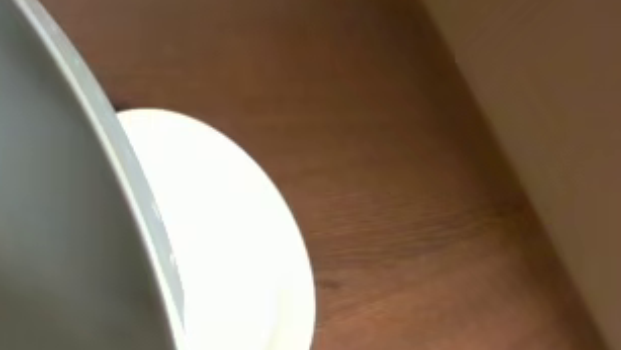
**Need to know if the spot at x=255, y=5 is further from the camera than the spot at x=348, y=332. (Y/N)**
Y

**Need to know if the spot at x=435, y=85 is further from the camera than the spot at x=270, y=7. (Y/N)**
Y

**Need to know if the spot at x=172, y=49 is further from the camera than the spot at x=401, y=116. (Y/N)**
N

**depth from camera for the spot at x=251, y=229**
approx. 0.432m

